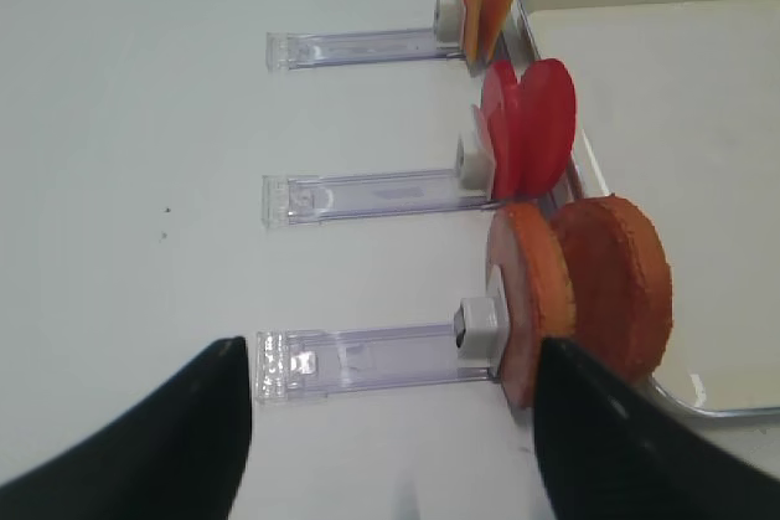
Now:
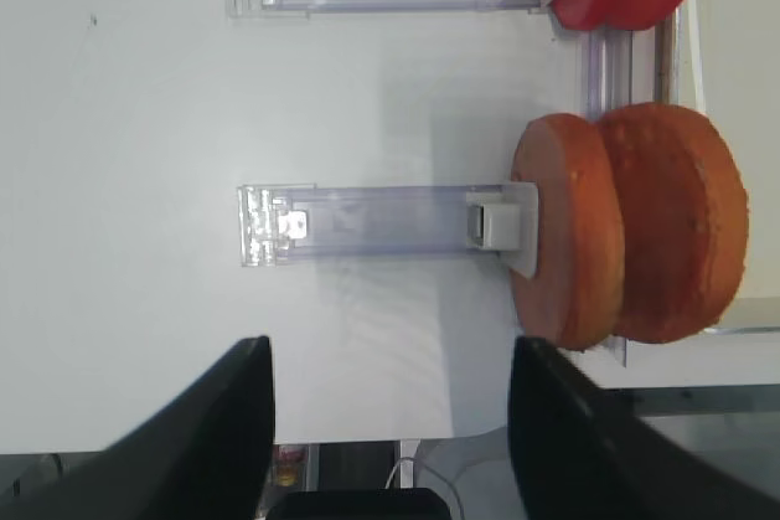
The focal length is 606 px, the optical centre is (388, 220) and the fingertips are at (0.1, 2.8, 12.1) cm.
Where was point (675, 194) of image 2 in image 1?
[598, 233]
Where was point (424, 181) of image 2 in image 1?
[416, 323]
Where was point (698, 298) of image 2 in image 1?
[641, 292]
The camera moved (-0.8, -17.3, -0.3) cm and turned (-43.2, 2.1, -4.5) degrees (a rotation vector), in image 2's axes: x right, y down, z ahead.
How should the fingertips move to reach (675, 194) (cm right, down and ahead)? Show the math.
Match in image 1: (598, 233)
Lens distortion: small
Corrected for the turn = (598, 233) rotated by (43.2, -2.1, 4.5) degrees = (656, -295)
Parallax in y = -295 - 194 = -489 px
Pixels from centre = -295 - 220 = -515 px
Depth = (focal length * move down - pixels from centre * move ahead) / parallax = (606 * (-17.3) - (-515) * (-0.3)) / (-489) = (-10483.8 - 154.5) / (-489) = -10638.3 / (-489) = 21.8 cm
Right of the camera = (x - centre x) * depth / focal length = (675 - 388) * 21.8 / 606 = 10.3 cm
Down from the camera = (y - centre y) * depth / focal length = (194 - 220) * 21.8 / 606 = -0.9 cm
From the fingertips = (right, down, depth) - fingertips = (10.3, -0.9, 21.8) - (0.1, 2.8, 12.1) = (10.2, -3.7, 9.7) cm
Between the fingers? no
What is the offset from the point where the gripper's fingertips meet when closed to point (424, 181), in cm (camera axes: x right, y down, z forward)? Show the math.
Match in image 1: (416, 323)
Lens distortion: small
Corrected for the turn = (416, 323) rotated by (43.2, -2.1, 4.5) degrees = (407, -180)
Parallax in y = -180 - 181 = -361 px
Pixels from centre = -180 - 220 = -400 px
Depth = (focal length * move down - pixels from centre * move ahead) / parallax = (606 * (-17.3) - (-400) * (-0.3)) / (-361) = (-10483.8 - 120) / (-361) = -10603.8 / (-361) = 29.4 cm
Right of the camera = (x - centre x) * depth / focal length = (424 - 388) * 29.4 / 606 = 1.7 cm
Down from the camera = (y - centre y) * depth / focal length = (181 - 220) * 29.4 / 606 = -1.9 cm
From the fingertips = (right, down, depth) - fingertips = (1.7, -1.9, 29.4) - (0.1, 2.8, 12.1) = (1.6, -4.7, 17.3) cm
Between the fingers? no
